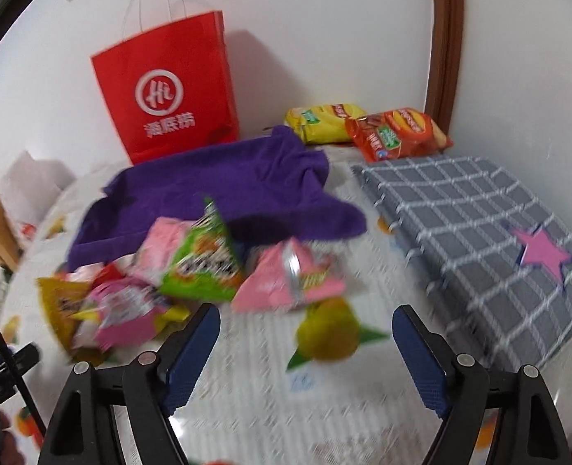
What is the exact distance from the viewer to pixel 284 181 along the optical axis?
1.128 ft

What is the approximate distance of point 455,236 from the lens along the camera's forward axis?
21.9cm

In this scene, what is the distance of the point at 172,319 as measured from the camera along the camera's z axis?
190mm

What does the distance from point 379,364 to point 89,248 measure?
1.136 ft

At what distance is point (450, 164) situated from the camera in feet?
1.067

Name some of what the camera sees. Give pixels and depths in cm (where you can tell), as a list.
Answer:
- pink pyramid packet [289, 284]: 17.8 cm
- pink star [542, 253]
- grey checked cloth [475, 222]: 23.5 cm

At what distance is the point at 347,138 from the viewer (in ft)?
1.465

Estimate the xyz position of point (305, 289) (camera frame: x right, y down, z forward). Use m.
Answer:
(0.014, 0.041, 0.179)

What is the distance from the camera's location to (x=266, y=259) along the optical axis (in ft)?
0.645

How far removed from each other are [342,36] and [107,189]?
1.768ft

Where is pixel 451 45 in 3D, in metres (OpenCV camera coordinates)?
(0.363, -0.435, 0.363)

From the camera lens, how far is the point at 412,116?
0.390 metres

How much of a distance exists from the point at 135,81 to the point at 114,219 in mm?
229

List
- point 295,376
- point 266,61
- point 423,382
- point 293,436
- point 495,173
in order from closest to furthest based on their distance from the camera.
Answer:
1. point 423,382
2. point 293,436
3. point 295,376
4. point 495,173
5. point 266,61

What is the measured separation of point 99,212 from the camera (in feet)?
1.008

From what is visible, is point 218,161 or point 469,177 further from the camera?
point 218,161

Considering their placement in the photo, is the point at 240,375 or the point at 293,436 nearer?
the point at 293,436

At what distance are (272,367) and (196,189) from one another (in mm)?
282
